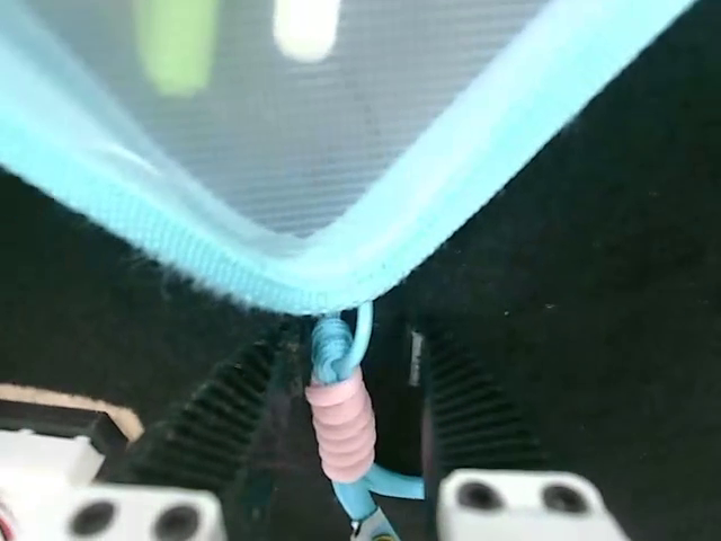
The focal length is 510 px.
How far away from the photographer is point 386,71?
0.10 meters

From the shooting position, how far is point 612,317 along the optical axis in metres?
0.13

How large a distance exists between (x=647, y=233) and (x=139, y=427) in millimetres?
143

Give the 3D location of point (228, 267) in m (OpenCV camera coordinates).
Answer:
(-0.024, 0.001, 0.097)

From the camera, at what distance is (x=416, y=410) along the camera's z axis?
0.469ft

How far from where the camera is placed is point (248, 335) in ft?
0.44

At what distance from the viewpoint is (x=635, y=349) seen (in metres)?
0.13

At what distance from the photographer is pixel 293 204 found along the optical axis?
4.55 inches

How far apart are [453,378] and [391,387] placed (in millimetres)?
38

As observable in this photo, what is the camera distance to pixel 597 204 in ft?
0.38

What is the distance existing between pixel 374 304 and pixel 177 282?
0.162 ft

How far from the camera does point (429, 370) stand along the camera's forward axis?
0.11 metres

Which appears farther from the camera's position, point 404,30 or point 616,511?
point 616,511

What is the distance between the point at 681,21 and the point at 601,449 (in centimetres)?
11.2

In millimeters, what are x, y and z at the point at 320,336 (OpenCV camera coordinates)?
(-8, 18, 122)
